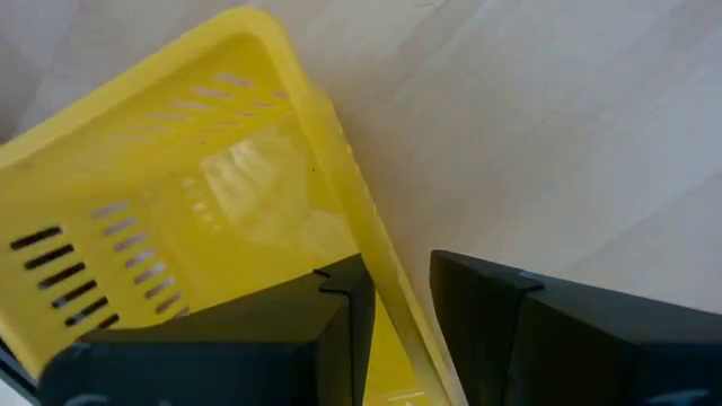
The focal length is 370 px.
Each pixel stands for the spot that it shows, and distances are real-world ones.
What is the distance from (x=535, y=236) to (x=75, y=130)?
14.5 centimetres

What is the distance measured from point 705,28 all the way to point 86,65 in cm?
22.3

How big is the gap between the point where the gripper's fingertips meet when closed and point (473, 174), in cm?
4.9

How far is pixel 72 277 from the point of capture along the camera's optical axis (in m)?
0.13

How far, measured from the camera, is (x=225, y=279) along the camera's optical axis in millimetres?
176

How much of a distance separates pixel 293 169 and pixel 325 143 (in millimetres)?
79

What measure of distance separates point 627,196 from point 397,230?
0.269ft

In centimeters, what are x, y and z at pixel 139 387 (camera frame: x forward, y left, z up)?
(3.6, 2.3, -1.8)

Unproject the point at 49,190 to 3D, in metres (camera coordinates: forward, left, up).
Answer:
(0.122, 0.106, 0.006)

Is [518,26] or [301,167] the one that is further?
[301,167]

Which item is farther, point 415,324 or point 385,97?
point 385,97

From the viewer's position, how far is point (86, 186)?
0.14m

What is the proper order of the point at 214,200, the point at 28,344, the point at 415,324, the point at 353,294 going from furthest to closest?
the point at 214,200, the point at 28,344, the point at 415,324, the point at 353,294

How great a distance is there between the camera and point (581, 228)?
0.13 metres

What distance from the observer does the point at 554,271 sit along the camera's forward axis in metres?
0.14

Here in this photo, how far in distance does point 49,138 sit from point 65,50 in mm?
93

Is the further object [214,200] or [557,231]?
[214,200]

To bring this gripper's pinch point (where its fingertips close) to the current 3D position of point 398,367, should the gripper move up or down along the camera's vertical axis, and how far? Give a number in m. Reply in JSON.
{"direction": "down", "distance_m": 0.055}

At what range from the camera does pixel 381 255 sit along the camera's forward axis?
0.08 meters

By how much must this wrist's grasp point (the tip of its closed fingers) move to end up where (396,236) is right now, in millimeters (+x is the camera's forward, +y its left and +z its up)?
(42, -3, 7)

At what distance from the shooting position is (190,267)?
0.18 m

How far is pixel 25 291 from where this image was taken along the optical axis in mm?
117

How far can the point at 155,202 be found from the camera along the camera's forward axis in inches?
6.66

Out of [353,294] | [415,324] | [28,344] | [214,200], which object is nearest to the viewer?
[353,294]

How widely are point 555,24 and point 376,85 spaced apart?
6.0cm

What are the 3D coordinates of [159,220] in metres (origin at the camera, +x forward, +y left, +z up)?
(0.171, 0.096, -0.006)

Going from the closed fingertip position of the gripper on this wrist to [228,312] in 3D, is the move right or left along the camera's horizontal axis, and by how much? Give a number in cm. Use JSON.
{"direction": "left", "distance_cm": 2.9}
